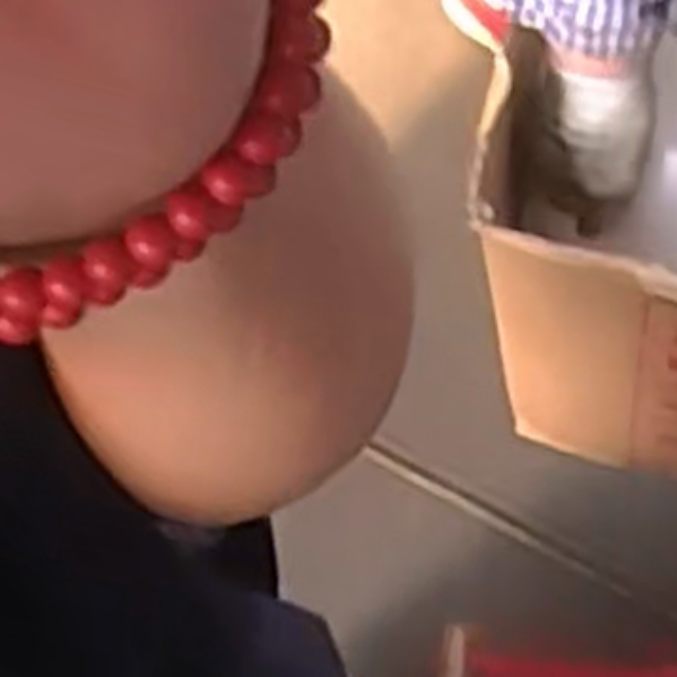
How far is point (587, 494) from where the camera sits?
1.29 m

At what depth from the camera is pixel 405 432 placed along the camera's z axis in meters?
1.33

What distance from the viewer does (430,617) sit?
51.43 inches

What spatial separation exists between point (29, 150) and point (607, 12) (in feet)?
2.46

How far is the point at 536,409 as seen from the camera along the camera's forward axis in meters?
1.25

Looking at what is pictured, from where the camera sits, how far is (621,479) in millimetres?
1292

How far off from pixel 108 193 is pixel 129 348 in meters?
0.08

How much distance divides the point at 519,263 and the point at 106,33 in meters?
0.80

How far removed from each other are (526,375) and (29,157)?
43.64 inches

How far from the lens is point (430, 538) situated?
1321 millimetres

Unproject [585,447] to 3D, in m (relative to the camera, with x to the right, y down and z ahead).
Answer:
(0.211, 0.093, 1.273)

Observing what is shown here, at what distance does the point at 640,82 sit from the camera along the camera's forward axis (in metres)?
0.88

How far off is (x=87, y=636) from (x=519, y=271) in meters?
0.64

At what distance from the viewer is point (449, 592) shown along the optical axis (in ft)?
4.29

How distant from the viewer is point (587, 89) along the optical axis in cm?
90.3

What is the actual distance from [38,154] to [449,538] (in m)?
1.24

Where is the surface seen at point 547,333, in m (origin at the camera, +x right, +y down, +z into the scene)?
(0.147, -0.003, 1.048)

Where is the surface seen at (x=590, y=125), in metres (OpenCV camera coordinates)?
(0.157, -0.132, 0.922)
